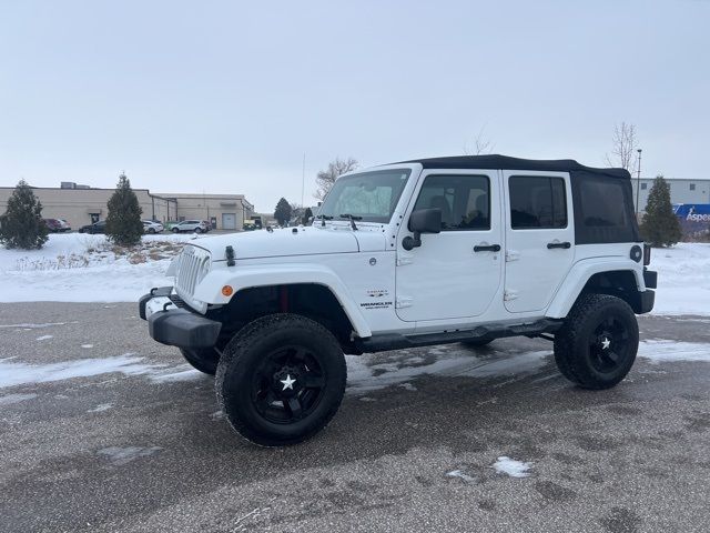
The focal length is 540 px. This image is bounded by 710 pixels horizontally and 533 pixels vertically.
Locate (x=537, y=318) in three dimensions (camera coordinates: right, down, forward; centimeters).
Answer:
(168, 47, 496)

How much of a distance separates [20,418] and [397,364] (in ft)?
11.8

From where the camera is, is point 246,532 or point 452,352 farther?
point 452,352

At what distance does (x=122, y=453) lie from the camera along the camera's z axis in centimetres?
378

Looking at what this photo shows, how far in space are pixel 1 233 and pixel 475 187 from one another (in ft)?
71.4

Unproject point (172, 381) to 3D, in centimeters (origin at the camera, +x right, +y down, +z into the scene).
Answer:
(-182, 114, 538)

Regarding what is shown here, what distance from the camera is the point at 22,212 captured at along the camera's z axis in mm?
20688

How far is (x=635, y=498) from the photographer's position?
10.4 ft

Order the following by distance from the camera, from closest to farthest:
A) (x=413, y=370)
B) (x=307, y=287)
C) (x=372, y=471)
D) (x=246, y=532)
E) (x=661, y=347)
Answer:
(x=246, y=532), (x=372, y=471), (x=307, y=287), (x=413, y=370), (x=661, y=347)

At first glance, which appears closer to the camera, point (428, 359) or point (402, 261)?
point (402, 261)

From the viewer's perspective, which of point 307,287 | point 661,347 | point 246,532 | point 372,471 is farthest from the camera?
point 661,347

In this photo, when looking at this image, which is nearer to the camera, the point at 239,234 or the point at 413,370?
the point at 239,234

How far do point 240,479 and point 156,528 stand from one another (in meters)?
0.63

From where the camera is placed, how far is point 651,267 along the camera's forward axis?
47.8 feet

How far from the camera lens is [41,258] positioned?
19.4 metres

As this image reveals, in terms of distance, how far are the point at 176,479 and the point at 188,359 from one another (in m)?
1.98

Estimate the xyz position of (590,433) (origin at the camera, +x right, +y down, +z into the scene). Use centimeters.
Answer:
(180, 128, 413)

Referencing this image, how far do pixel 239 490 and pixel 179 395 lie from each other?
195 centimetres

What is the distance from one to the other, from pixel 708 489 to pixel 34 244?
23182mm

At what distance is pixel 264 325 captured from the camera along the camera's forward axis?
3.80 m

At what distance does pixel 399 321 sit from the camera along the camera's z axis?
427cm

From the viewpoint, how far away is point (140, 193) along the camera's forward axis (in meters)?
61.8

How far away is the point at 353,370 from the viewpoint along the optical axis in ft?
19.1
